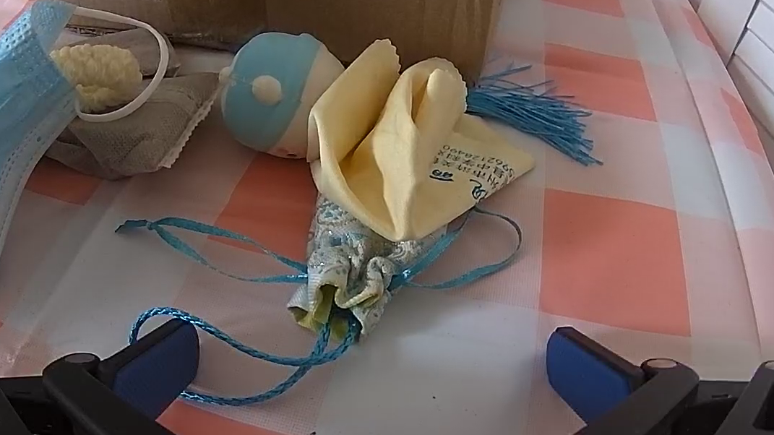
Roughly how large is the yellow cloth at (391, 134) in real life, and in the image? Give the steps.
Real size ≈ 5.8 cm
Edge pixels: (341, 75), (459, 214)
Apparent size = √((459 - 341)² + (214 - 75)²) = 182 px
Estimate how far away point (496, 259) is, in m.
0.18
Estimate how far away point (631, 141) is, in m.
0.22
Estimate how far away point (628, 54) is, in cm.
27.0
